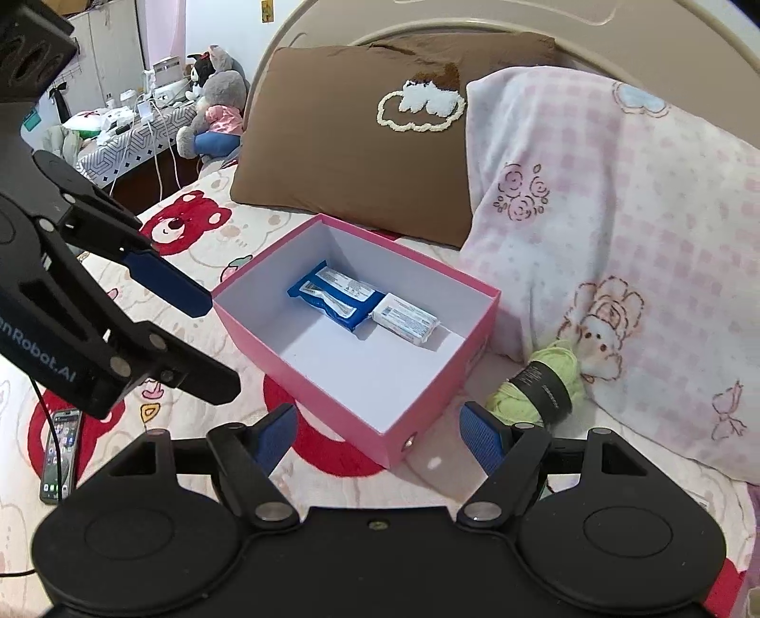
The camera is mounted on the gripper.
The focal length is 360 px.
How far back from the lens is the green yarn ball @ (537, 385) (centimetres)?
33.4

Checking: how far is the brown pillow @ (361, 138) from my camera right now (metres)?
0.525

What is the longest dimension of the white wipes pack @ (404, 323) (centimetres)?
8.3

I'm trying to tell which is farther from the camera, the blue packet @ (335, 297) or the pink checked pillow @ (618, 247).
blue packet

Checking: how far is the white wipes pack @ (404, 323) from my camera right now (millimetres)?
458

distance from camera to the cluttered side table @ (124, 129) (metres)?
0.932

